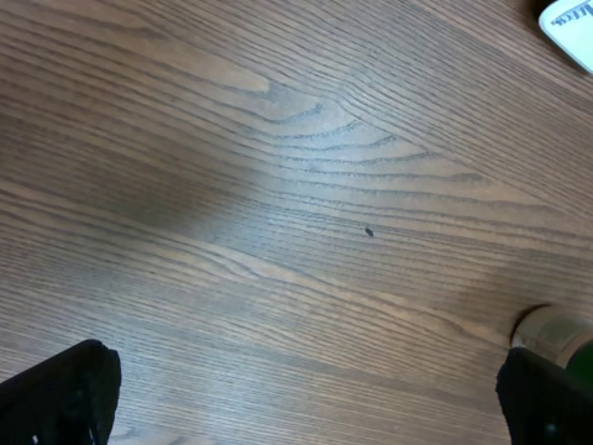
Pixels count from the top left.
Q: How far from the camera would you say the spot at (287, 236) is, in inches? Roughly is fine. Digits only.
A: 12
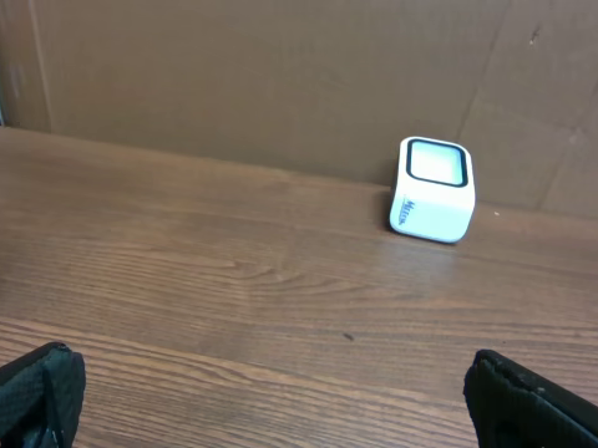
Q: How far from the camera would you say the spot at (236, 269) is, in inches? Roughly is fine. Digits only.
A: 15
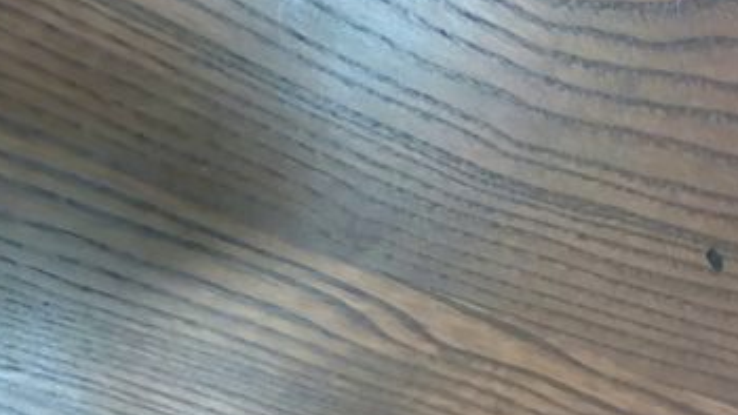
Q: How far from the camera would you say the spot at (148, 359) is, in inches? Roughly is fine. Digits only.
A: 7
